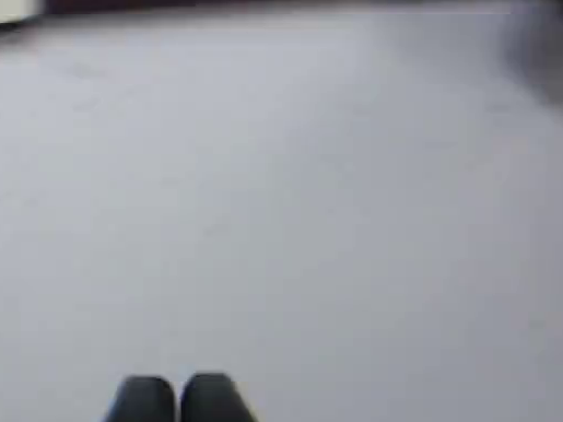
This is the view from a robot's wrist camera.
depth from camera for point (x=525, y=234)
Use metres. Around 0.209 metres.
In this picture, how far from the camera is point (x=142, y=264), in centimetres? Around 17.2 centimetres.
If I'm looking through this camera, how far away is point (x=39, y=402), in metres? Around 0.163 metres.
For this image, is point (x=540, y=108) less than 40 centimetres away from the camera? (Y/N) Y.
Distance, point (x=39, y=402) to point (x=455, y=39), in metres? Around 0.107 metres.
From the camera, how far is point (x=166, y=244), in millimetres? Around 174 millimetres.
